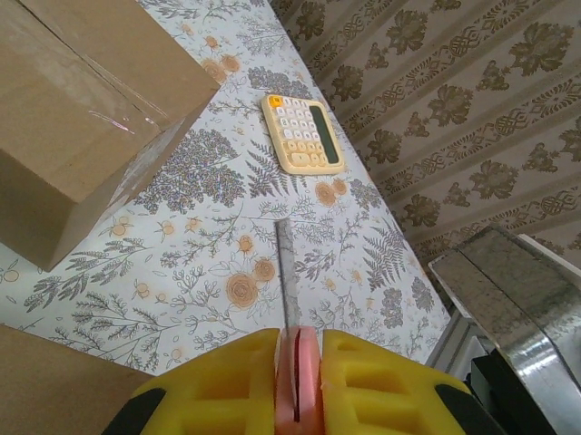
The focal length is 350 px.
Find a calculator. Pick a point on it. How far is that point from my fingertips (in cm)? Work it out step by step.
Where the fingertips would meet: at (300, 347), depth ~ 9.4 cm
Calculator: at (302, 133), depth ~ 52.7 cm
Ahead = object depth - fingertip depth = 52.7 - 9.4 = 43.3 cm
Right of the fingertips ~ 1.2 cm
Down from the fingertips ~ -16.0 cm
Distance = sqrt(ahead**2 + right**2 + down**2) = sqrt(43.3**2 + 1.2**2 + (-16.0)**2) = 46.2 cm
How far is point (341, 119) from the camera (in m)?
0.709
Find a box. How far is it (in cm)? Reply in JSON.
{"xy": [73, 100], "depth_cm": 18.5}
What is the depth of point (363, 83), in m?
0.653
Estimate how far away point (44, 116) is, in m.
0.174
